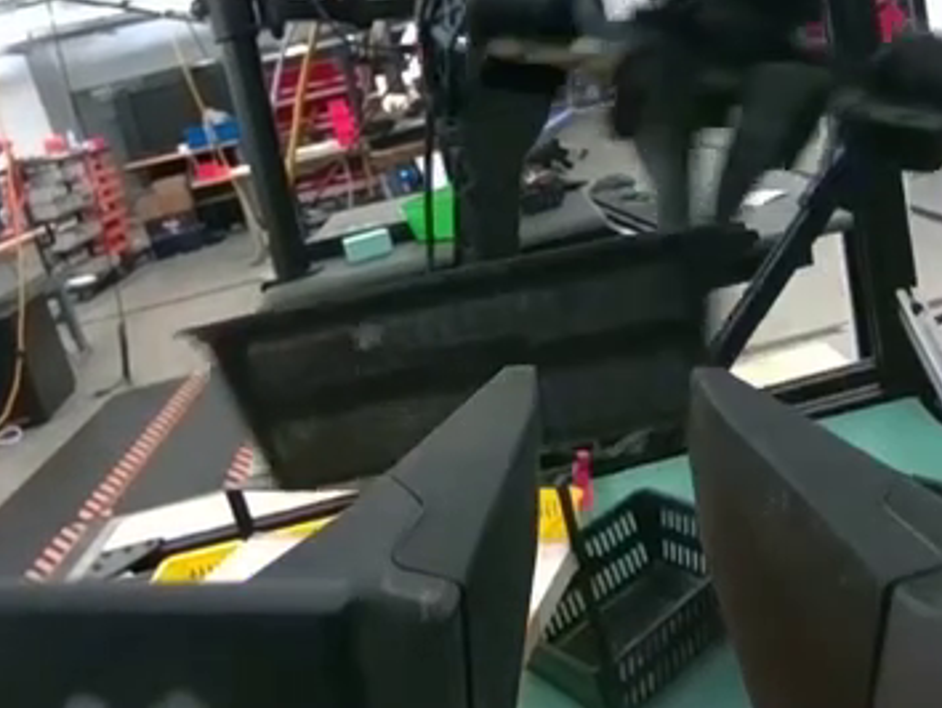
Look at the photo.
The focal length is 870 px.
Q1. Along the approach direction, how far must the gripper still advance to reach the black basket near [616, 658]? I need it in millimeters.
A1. 270 millimeters along the approach axis.

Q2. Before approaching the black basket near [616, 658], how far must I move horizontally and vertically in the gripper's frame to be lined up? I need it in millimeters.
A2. Go 32 millimeters right and 314 millimeters down.

